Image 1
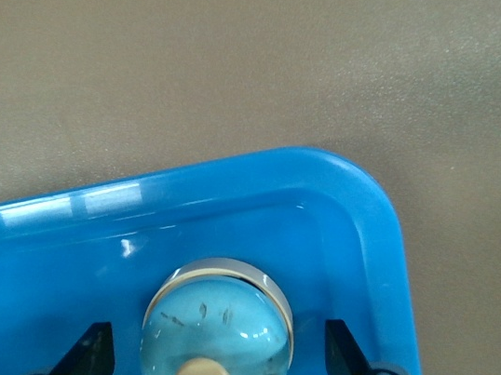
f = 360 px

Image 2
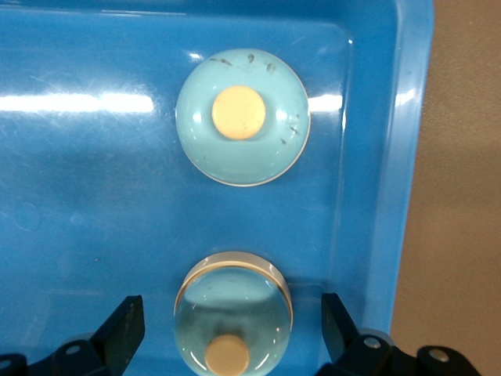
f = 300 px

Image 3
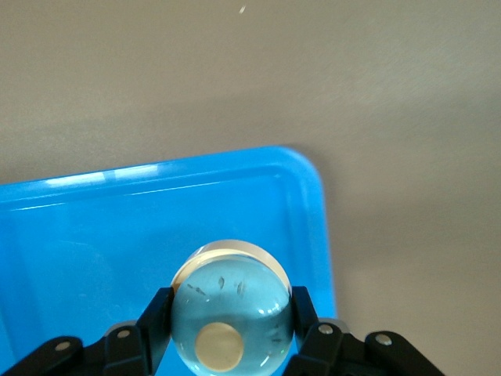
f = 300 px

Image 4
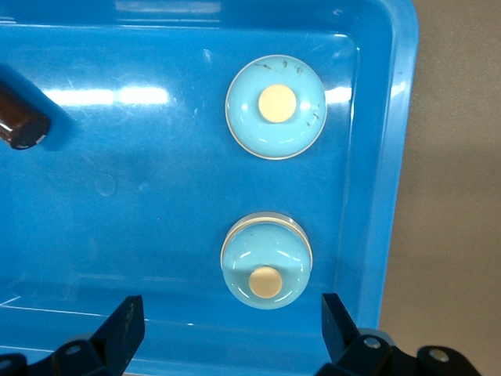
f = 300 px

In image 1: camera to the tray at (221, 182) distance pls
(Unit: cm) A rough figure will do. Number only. 12
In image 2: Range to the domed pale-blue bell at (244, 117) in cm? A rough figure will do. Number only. 11
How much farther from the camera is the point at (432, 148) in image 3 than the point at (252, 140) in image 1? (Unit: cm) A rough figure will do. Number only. 9
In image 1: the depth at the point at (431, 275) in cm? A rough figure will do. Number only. 15
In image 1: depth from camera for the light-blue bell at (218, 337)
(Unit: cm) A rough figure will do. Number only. 12
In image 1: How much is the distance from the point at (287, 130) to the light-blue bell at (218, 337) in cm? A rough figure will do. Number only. 8
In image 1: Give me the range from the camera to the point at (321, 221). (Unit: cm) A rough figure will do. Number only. 15
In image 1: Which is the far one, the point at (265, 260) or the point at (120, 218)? point at (265, 260)
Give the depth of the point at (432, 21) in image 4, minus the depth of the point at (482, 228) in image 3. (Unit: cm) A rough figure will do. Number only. -6
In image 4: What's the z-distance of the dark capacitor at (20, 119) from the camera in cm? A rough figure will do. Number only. 19
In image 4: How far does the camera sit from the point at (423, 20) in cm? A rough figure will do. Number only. 19
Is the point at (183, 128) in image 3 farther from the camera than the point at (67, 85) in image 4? yes
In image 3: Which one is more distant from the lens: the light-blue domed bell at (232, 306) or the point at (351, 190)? point at (351, 190)
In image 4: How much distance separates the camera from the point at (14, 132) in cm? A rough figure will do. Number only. 19
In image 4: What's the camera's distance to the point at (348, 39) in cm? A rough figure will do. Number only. 19
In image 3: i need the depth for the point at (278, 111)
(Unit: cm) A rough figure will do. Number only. 24
